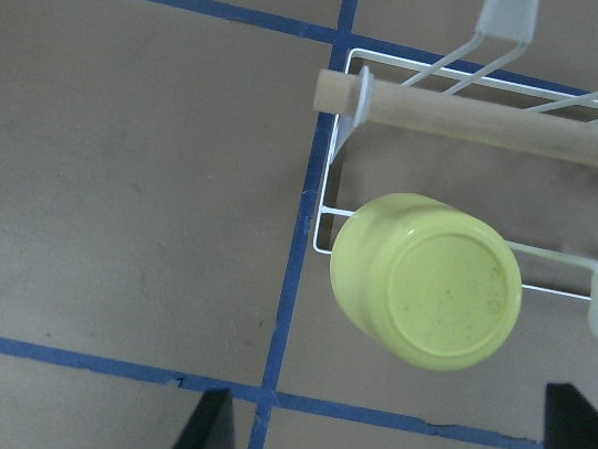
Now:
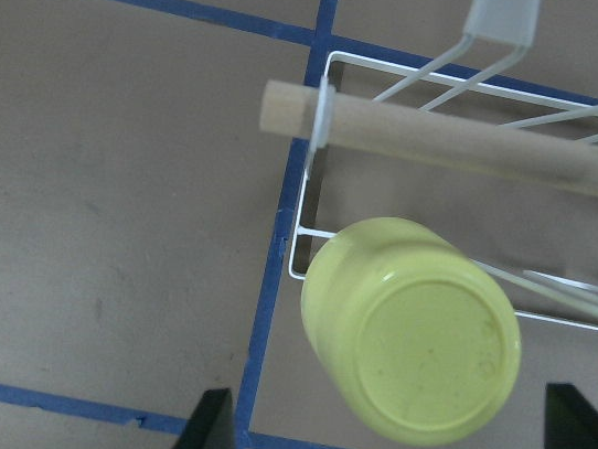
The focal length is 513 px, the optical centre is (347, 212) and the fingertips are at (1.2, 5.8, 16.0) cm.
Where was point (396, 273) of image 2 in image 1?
[420, 228]
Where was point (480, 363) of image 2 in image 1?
[488, 301]
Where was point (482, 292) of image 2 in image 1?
[490, 244]
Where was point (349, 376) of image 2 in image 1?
[381, 312]
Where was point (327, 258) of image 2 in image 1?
[356, 223]
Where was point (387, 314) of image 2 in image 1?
[412, 261]
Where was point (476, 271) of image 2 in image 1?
[485, 227]
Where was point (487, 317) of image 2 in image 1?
[494, 264]
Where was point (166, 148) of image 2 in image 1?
[203, 135]
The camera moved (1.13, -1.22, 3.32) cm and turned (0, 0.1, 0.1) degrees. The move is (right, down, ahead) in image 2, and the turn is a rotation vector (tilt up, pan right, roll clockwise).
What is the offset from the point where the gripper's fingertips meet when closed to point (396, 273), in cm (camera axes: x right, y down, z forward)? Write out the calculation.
Same point in image 1: (420, 228)
Lens distortion: small
With the camera's turn undone = (420, 228) rotated by (0, -0.1, -0.1) degrees = (419, 228)
Parallax in y = 228 - 273 = -45 px
Pixels from centre = 228 - 212 = 16 px
Depth = (focal length * move down - pixels from centre * move ahead) / parallax = (513 * (-1.22) - 16 * 3.32) / (-45) = (-625.86 - 53.12) / (-45) = -678.98 / (-45) = 15.1 cm
Right of the camera = (x - centre x) * depth / focal length = (396 - 347) * 15.1 / 513 = 1.4 cm
Down from the camera = (y - centre y) * depth / focal length = (273 - 212) * 15.1 / 513 = 1.8 cm
Offset = (right, down, depth) - fingertips = (1.4, 1.8, 15.1) - (1.2, 5.8, 16.0) = (0.2, -4.0, -0.9) cm
Between the fingers? no
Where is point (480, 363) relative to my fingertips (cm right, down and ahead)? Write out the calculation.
Same point in image 1: (488, 301)
Lens distortion: small
With the camera's turn undone = (488, 301) rotated by (0, -0.1, -0.1) degrees = (487, 301)
Parallax in y = 301 - 363 = -62 px
Pixels from centre = 301 - 212 = 89 px
Depth = (focal length * move down - pixels from centre * move ahead) / parallax = (513 * (-1.22) - 89 * 3.32) / (-62) = (-625.86 - 295.48) / (-62) = -921.34 / (-62) = 14.9 cm
Right of the camera = (x - centre x) * depth / focal length = (480 - 347) * 14.9 / 513 = 3.9 cm
Down from the camera = (y - centre y) * depth / focal length = (363 - 212) * 14.9 / 513 = 4.4 cm
Offset = (right, down, depth) - fingertips = (3.9, 4.4, 14.9) - (1.2, 5.8, 16.0) = (2.7, -1.4, -1.1) cm
Between the fingers? maybe
